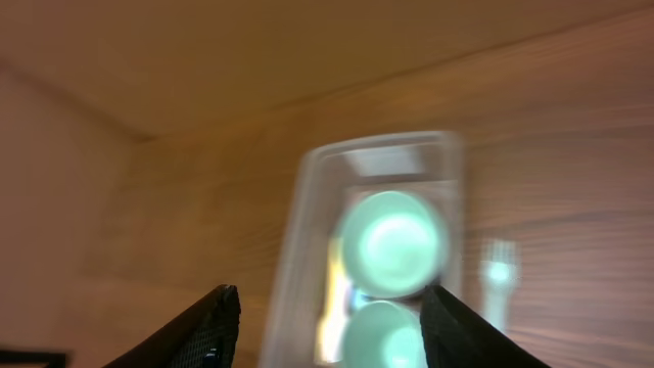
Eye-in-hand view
<question>Should the end effector go left or right so it's aligned with the teal bowl seen at (393,229)? Answer in a sentence.</question>
<answer>Horizontally, the teal bowl seen at (393,229) is offset from the gripper to the right.</answer>
<question>sideways offset the container seen at (403,162) vs gripper
Answer in a sentence.</question>
<answer>The left/right displacement of the container seen at (403,162) relative to the tool tip is 9 centimetres right.</answer>
<question>find the forward offset of the container seen at (403,162) from the fingertips along the gripper's pointing direction
Answer in a sentence.</question>
<answer>Depth-wise, along the approach, the container seen at (403,162) lies in front of the fingers by 31 centimetres.</answer>
<question>How much reach is still needed along the approach axis to get level with the teal bowl seen at (393,229)? Answer in a sentence.</question>
<answer>Projected onto the approach axis, the distance from the fingertips to the teal bowl seen at (393,229) comes to 28 centimetres.</answer>
